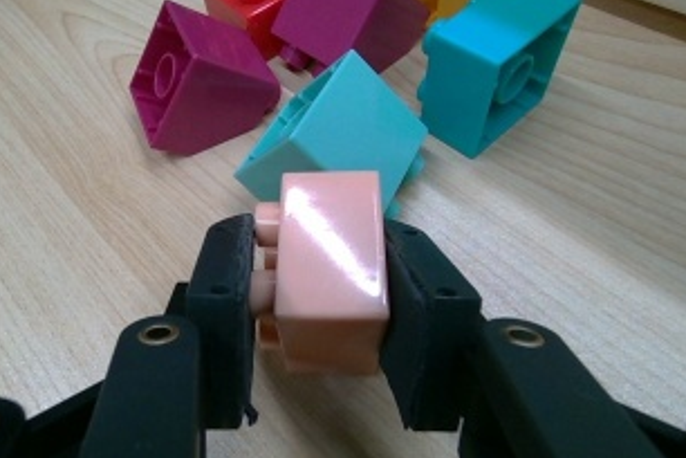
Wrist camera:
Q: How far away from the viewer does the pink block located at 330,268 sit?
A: 0.078 m
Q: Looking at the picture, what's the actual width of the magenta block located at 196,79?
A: 0.044 m
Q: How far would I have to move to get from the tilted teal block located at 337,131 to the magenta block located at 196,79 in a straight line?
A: 0.044 m
